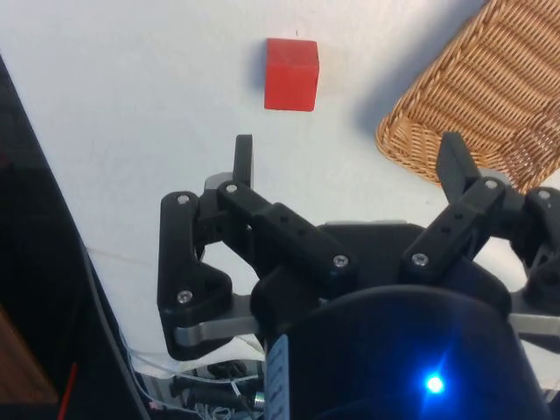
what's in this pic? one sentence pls A black two-fingered gripper with a glowing blue light is over a white table holding a red block and a woven basket.
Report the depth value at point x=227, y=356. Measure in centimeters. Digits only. 92.6
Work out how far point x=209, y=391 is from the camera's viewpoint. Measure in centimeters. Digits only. 99.7
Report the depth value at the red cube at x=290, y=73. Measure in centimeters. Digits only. 49.4
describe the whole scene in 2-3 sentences The view looks past a black robot gripper, its fingers open, toward a white tabletop. A red block sits on the table beyond the fingers, with part of a tan wicker basket to its right. Off the table's left edge it's mostly dark, with some cables visible near the bottom.
